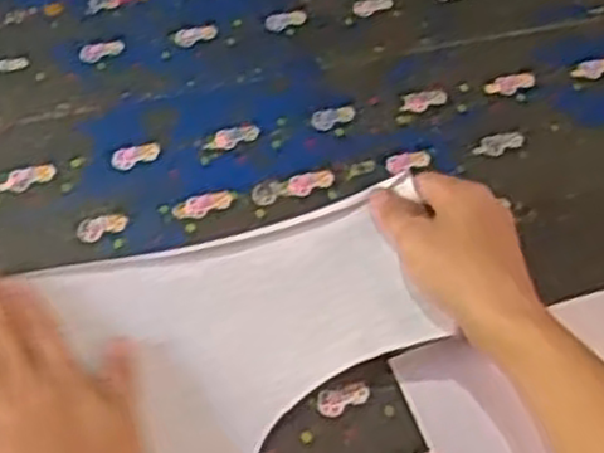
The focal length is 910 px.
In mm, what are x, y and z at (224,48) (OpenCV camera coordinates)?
(-61, -138, 699)

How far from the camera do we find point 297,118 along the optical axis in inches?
26.57

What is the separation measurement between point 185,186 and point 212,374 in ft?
0.454

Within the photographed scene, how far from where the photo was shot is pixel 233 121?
2.167ft

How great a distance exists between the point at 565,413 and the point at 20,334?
0.982 feet

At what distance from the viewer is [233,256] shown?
23.50 inches

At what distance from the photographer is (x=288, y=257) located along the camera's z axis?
59.8 centimetres

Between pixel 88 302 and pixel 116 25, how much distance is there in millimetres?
242

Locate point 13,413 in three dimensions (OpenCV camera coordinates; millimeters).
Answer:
(-159, 103, 493)

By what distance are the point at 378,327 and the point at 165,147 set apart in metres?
0.194

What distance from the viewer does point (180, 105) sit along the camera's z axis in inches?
26.03

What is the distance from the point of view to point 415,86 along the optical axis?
711 millimetres

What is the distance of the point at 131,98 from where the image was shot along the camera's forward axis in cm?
65.6

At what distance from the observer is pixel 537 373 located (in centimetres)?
50.9

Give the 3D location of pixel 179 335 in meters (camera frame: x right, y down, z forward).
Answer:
(-0.077, 0.066, 0.560)

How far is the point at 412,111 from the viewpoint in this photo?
2.300 ft

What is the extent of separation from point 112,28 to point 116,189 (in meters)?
0.149
